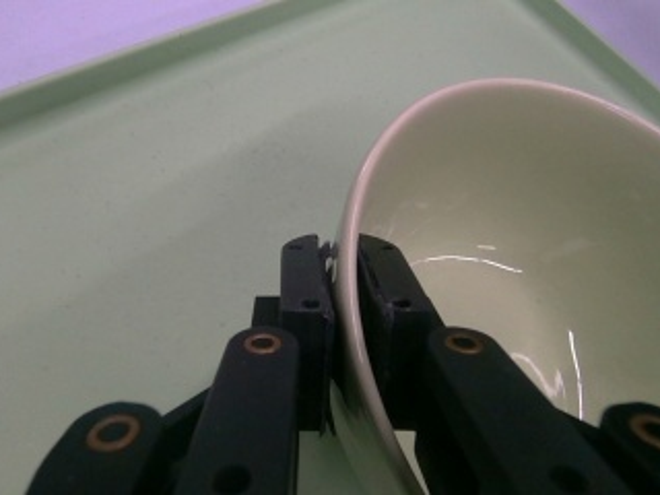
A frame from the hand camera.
What distance is the bowl located at x=535, y=256 from the camera at in centimeters? Return JSON. -> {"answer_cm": 15.1}
Pick the farther one: the point at x=166, y=128 or the tray located at x=60, y=238. Return JSON. -> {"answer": "point at x=166, y=128"}
Along the optical axis, what's the offset from the point at x=559, y=471 to the point at x=444, y=126 in centimeters? Return JSON. -> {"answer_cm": 5.7}
Measure the bowl located at x=535, y=256 to the point at x=166, y=128, straight line. Give it in centimeters. Return JSON. -> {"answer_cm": 12.9}
What's the camera-distance offset of the point at x=310, y=215 beyond the point at x=242, y=368 in centimeters? Return JSON. -> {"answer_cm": 8.8}
